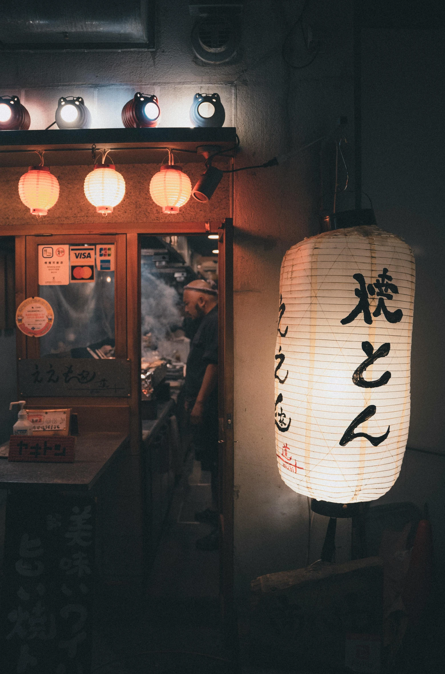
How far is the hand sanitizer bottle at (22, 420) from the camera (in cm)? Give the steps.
Endpoints: (18, 401), (24, 435)
Actual size ≈ 30.7 cm
Size in pixels = √((24 - 18)² + (435 - 401)²) = 35 px
Focal length ≈ 370 px
Distance = focal length · actual size / size in pixels = 370 · 30.7 / 35 = 324.5 cm
